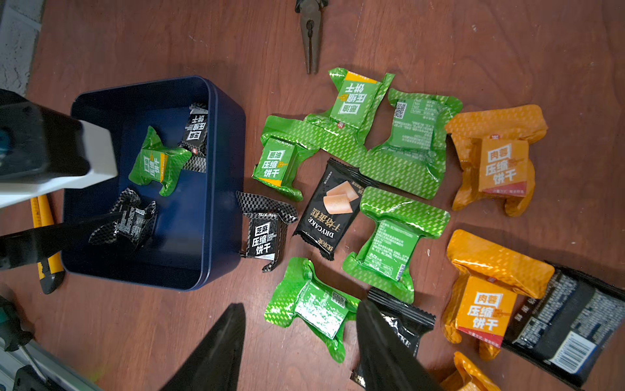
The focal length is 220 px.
The checkered black packet seen at <270, 213> vs. the blue tray seen at <189, 254>: which is closer to the gripper fingertips? Answer: the checkered black packet
Can you tell me if the green packet seen at <407, 220> is right or left of the blue tray seen at <189, 254> in this shot? Answer: right
Is 200 mm of forward travel enough to carry the fingertips beyond the point where they line up with the green packet seen at <407, 220>? (yes/no) Answer: yes
